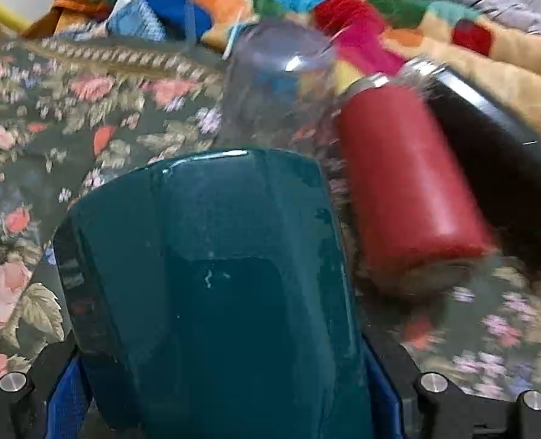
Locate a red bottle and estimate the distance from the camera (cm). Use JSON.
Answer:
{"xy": [408, 189], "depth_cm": 16.4}

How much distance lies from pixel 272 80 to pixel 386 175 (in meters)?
0.073

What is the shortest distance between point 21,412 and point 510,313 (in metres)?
0.241

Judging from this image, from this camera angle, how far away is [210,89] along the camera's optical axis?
282 millimetres

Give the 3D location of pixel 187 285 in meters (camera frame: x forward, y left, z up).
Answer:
(0.071, 0.016, -0.013)

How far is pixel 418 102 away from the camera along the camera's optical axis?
0.198 metres

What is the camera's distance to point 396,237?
159 millimetres

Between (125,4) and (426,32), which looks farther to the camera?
(426,32)

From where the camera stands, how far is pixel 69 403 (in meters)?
0.075

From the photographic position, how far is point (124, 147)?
0.770 feet

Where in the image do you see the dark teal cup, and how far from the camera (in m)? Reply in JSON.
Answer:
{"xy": [216, 347], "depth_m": 0.070}

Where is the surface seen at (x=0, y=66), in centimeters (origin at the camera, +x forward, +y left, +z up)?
(39.5, 36.8, 21.5)

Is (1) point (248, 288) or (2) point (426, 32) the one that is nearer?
(1) point (248, 288)

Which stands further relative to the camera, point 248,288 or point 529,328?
point 529,328

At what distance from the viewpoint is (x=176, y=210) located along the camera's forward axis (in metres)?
0.072

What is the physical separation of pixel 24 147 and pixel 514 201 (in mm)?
349

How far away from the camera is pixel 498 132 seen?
7.87 inches

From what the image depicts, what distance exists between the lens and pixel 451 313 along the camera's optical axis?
0.626 ft

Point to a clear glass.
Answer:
[278, 83]

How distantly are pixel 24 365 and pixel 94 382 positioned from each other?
10.8cm
